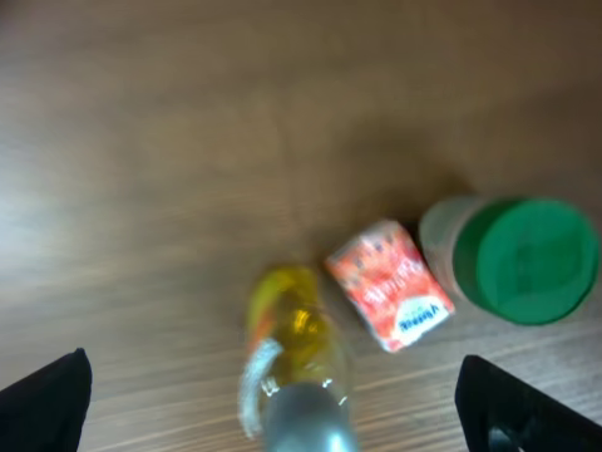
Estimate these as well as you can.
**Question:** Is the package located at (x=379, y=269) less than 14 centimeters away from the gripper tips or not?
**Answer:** No.

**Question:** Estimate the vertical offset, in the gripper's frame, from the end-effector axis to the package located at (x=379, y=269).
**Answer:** Down: 6.2 centimeters.

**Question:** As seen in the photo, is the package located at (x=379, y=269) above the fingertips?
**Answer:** Yes.

